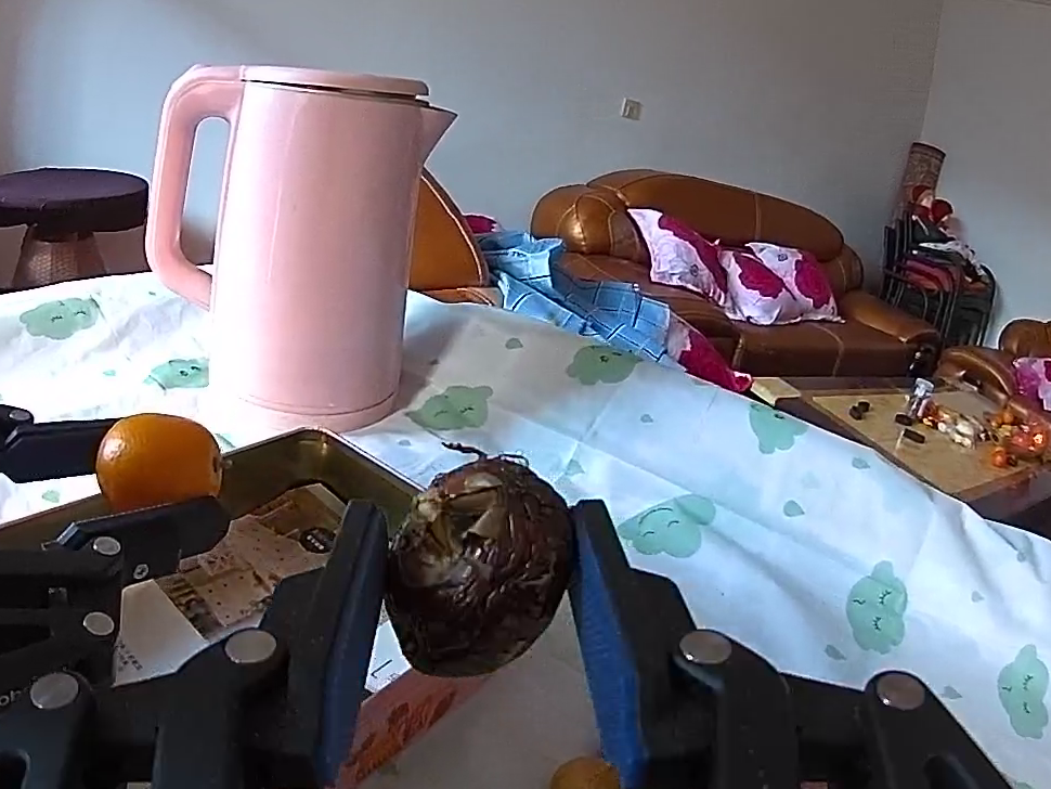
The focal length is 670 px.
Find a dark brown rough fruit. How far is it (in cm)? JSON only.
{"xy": [479, 576], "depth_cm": 10.1}
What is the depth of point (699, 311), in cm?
221.5
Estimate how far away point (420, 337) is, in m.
0.532
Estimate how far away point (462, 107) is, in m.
2.582
